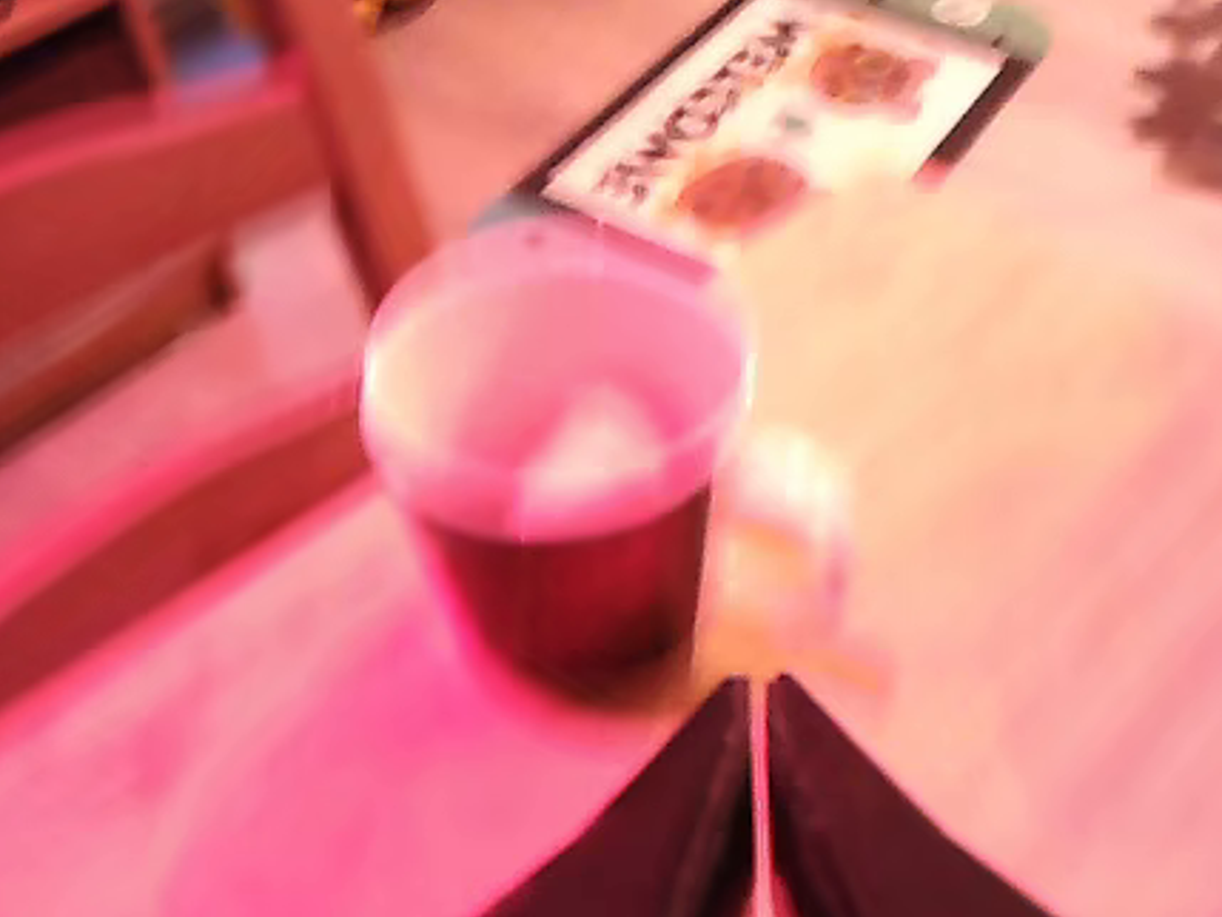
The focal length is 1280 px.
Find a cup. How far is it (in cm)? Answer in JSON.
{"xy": [559, 380], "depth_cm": 30.8}
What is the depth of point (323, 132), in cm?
47.0
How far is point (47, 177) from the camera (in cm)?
41.2
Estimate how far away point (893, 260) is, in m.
0.410
